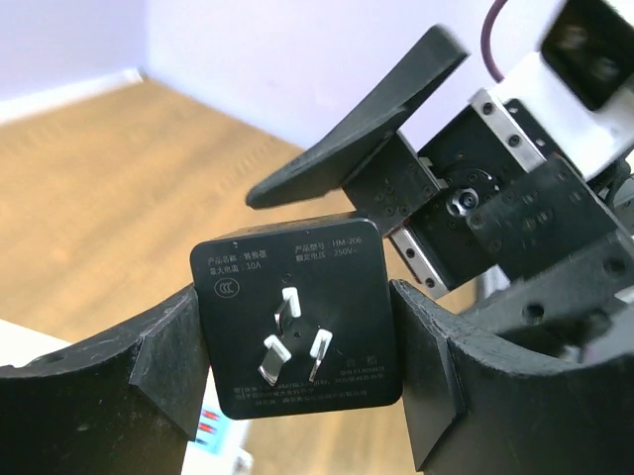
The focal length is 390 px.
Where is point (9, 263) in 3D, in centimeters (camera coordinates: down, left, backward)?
(2.0, 30.0, -37.1)

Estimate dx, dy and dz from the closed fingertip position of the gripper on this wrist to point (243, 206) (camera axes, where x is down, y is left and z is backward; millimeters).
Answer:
(-68, 103, -402)

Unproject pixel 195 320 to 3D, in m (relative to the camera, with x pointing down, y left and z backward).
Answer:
(0.024, 0.038, -0.119)

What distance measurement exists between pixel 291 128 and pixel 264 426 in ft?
1.895

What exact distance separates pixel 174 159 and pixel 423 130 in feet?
1.397

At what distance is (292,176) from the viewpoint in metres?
0.180

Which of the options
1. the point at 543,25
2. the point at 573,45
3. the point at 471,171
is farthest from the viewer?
the point at 543,25

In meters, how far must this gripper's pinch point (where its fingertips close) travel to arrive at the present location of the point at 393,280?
0.034

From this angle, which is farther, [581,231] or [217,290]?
[581,231]

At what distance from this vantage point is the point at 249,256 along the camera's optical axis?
0.118m

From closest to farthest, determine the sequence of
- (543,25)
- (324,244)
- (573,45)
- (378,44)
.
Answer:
(324,244)
(573,45)
(543,25)
(378,44)

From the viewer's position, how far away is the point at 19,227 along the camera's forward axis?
40.5 centimetres

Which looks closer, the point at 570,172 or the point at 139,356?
the point at 139,356

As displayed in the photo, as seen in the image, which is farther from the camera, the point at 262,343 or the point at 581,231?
the point at 581,231

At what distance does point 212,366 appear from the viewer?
0.123 metres

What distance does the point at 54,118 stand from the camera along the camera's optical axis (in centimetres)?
56.5

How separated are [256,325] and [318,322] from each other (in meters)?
0.019

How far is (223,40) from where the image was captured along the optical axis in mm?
713

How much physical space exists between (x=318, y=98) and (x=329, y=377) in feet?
2.216

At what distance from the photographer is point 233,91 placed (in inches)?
30.05

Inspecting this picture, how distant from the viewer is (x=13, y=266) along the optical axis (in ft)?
1.215

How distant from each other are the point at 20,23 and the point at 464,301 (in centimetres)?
71.0

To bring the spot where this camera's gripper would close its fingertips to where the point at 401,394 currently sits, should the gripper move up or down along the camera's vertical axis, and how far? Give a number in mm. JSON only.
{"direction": "down", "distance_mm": 31}

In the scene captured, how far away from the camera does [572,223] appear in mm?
166

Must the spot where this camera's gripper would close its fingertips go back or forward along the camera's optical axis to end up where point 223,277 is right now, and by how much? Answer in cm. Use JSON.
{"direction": "back", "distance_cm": 3.0}

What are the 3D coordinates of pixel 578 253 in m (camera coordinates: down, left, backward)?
(0.004, -0.104, -0.154)

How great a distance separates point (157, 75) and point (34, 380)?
0.872m
